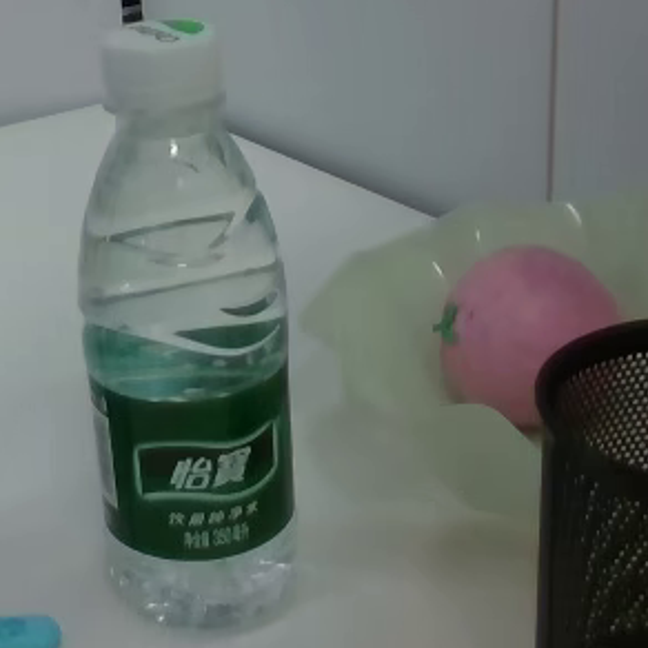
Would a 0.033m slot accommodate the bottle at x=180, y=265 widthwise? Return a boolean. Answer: False
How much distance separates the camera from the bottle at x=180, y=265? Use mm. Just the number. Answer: 358
